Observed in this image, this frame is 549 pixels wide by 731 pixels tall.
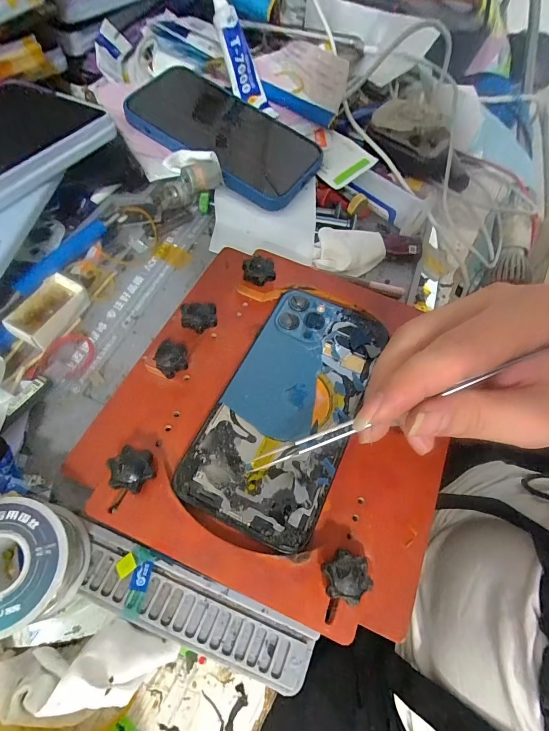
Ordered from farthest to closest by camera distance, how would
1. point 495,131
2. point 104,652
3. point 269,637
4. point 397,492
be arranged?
point 495,131
point 397,492
point 269,637
point 104,652

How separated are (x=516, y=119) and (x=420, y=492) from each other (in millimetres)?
502

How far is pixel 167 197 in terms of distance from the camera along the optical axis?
295 mm

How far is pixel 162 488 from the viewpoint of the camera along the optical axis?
169 millimetres

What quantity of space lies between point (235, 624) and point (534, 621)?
22.2 centimetres

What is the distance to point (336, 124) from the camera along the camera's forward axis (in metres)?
0.340

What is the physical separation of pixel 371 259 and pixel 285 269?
8.1 centimetres

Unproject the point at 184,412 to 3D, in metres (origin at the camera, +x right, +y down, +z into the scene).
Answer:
(-0.054, 0.030, 0.200)

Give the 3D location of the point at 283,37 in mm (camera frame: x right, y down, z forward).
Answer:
(8, -340, 404)

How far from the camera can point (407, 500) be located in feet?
0.614

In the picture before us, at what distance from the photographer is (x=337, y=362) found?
0.735ft

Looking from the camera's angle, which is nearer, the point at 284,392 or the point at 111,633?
the point at 111,633

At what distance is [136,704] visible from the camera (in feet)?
0.452

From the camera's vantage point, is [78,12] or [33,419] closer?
[33,419]

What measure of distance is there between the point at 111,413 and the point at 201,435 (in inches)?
2.25

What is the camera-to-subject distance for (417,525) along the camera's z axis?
181 millimetres

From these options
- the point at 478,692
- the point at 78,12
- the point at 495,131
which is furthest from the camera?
the point at 495,131

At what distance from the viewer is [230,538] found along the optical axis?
0.160 meters

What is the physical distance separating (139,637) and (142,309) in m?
0.198

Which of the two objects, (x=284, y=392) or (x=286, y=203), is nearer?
(x=284, y=392)

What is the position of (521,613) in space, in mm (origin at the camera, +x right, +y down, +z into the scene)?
(179, 183, 236)

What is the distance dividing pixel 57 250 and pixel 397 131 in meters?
0.308

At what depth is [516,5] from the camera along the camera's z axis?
2.142ft
